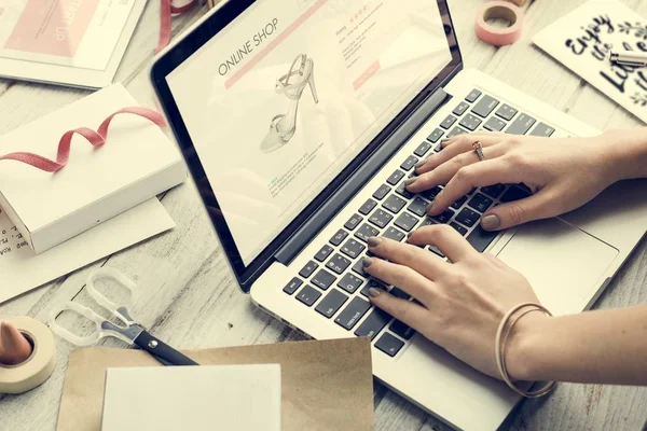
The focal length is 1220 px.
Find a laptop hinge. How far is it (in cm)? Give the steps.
Pixel: (361, 176)
Edges: (279, 260), (443, 89)
Span in pixels = √((443 − 279)² + (260 − 89)²) = 237 px
Actual span ≈ 20.2 cm
Depth = focal length × actual span / span in pixels = 1220 × 20.2 / 237 = 104.0 cm
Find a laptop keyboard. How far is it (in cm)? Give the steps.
Pixel: (400, 219)
Edges: (322, 318), (512, 107)
Span in pixels = √((512 − 322)² + (318 − 107)²) = 284 px
Actual span ≈ 23.6 cm
Depth = focal length × actual span / span in pixels = 1220 × 23.6 / 284 = 101.4 cm
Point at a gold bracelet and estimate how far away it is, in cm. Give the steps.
Pixel: (503, 348)
Edges: (512, 307), (521, 394)
Span in pixels = √((521 − 512)² + (394 − 307)²) = 87 px
Actual span ≈ 6.6 cm
Depth = focal length × actual span / span in pixels = 1220 × 6.6 / 87 = 92.6 cm
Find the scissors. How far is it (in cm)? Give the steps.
Pixel: (115, 330)
Edges: (69, 302), (197, 364)
Span in pixels = √((197 − 69)² + (364 − 302)²) = 142 px
Actual span ≈ 11.3 cm
Depth = focal length × actual span / span in pixels = 1220 × 11.3 / 142 = 97.1 cm
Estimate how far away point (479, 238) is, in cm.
101.4
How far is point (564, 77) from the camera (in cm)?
114.8
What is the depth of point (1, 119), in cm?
111.7
